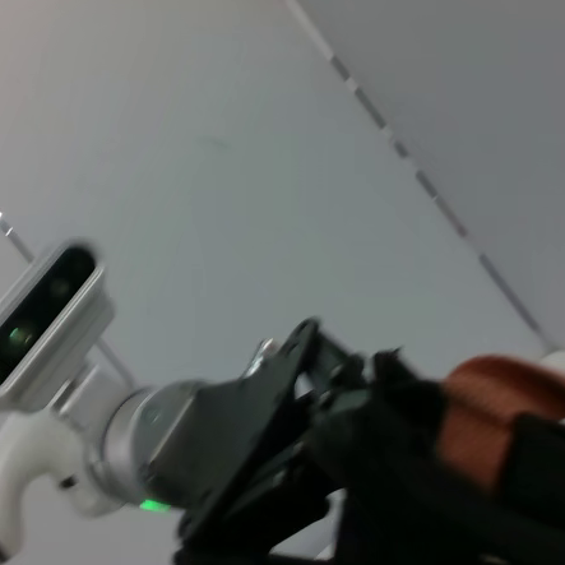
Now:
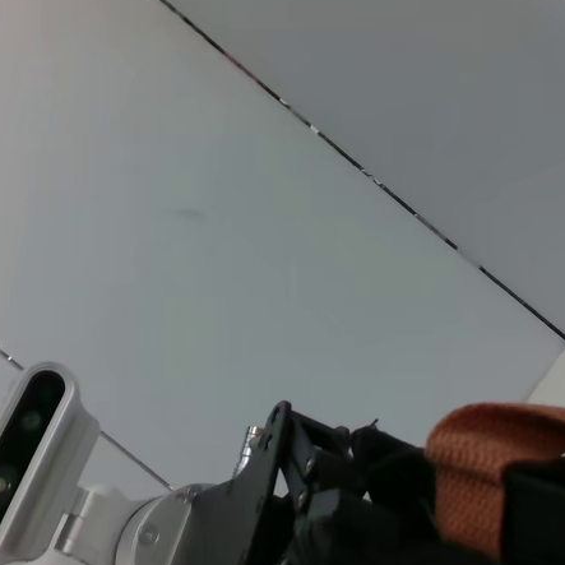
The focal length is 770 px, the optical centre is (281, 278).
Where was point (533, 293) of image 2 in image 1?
[527, 292]
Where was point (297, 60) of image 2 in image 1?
[359, 8]
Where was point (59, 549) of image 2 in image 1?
[56, 409]
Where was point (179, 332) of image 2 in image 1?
[179, 248]
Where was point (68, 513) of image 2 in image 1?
[71, 380]
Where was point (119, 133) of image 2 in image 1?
[164, 38]
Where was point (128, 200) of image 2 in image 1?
[158, 107]
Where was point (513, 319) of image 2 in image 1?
[501, 313]
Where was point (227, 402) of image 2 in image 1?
[210, 327]
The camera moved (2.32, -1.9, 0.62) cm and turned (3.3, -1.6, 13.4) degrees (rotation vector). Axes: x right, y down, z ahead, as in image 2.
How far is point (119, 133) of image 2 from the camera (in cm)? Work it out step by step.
In image 1: (164, 38)
Lens distortion: small
Corrected for the turn = (164, 38) rotated by (-3.3, 1.6, -13.4) degrees = (141, 117)
Shift in x = 141 − 119 = 22 px
Pixels from centre = 141 − 281 = -140 px
Depth = (focal length × move right − pixels from centre × move ahead) ÷ shift = (770 × 2.32 − (-140) × 0.62) ÷ 22 = (1786.4 − (-86.8)) ÷ 22 = 1873.2 ÷ 22 = 85.1 cm
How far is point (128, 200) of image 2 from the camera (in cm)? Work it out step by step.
In image 1: (158, 107)
Lens distortion: small
Corrected for the turn = (158, 107) rotated by (-3.3, 1.6, -13.4) degrees = (150, 183)
Shift in x = 150 − 128 = 22 px
Pixels from centre = 150 − 281 = -131 px
Depth = (focal length × move right − pixels from centre × move ahead) ÷ shift = (770 × 2.32 − (-131) × 0.62) ÷ 22 = (1786.4 − (-81.22)) ÷ 22 = 1867.62 ÷ 22 = 84.9 cm
